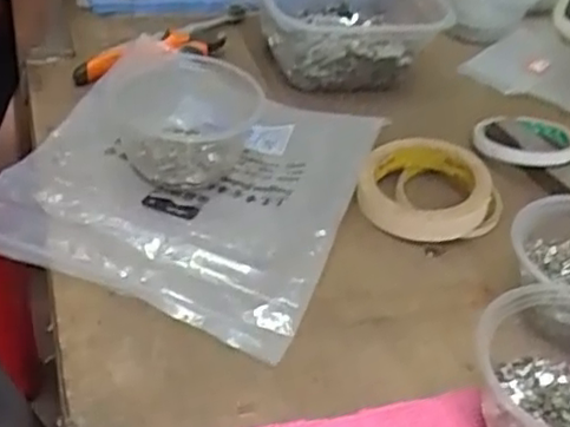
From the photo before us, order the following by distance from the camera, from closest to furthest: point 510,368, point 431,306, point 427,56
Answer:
1. point 510,368
2. point 431,306
3. point 427,56

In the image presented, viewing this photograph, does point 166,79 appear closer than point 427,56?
Yes

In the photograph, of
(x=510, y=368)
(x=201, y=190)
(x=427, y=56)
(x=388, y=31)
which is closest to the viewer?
(x=510, y=368)

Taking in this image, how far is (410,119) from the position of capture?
0.70 meters

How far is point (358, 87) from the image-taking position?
0.71 meters

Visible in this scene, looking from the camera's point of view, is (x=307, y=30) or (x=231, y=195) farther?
(x=307, y=30)

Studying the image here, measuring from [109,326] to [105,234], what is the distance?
8.5 centimetres

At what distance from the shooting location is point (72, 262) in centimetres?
49.6

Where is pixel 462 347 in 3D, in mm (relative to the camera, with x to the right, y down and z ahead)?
(112, 84, 488)

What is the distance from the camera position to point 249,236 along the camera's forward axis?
0.54 m

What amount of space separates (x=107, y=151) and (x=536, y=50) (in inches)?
20.02

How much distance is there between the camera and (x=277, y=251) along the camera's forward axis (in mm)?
529

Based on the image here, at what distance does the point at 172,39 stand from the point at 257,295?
29.8 centimetres

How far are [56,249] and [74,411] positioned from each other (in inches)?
5.24

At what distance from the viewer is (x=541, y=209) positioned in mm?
521

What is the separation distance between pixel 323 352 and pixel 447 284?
117mm

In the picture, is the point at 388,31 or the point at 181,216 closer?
the point at 181,216

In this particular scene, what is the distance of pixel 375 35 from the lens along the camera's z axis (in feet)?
2.21

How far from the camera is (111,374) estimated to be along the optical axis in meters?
0.44

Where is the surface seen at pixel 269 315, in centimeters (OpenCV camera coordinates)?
(-1.0, 6.4, 48.7)

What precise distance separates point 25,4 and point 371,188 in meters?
0.42

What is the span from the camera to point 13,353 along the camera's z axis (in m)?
1.22

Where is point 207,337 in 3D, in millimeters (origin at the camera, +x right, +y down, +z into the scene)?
(-47, 75, 466)
